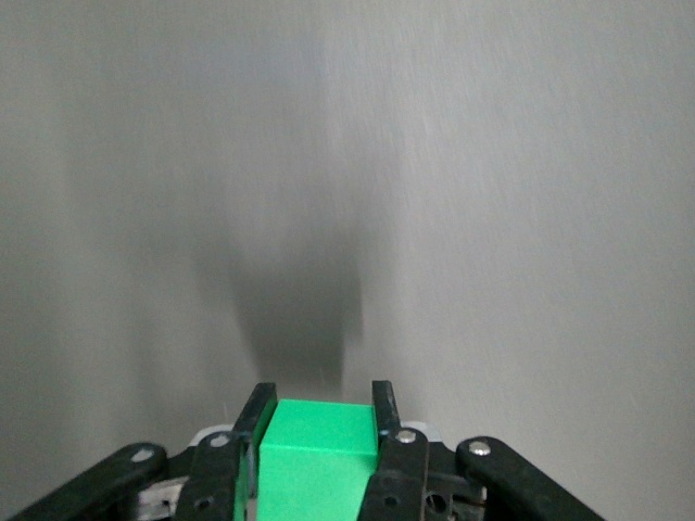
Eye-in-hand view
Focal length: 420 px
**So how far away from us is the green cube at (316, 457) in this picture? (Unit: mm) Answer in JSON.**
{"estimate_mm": 118}

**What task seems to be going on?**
A gripper is holding a green block over or near a plain metallic surface.

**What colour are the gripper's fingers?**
Mostly black

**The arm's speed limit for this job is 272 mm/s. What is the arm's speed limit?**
272 mm/s

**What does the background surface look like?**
Plain grey, like brushed metal

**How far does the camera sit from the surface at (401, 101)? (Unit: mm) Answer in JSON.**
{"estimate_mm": 175}

